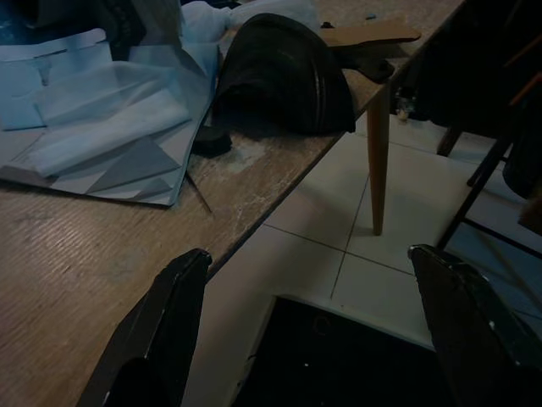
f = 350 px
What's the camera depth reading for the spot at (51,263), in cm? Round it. That's 17cm.
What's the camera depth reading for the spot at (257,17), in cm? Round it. That's 28cm.
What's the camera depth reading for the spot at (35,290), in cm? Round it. That's 16cm.
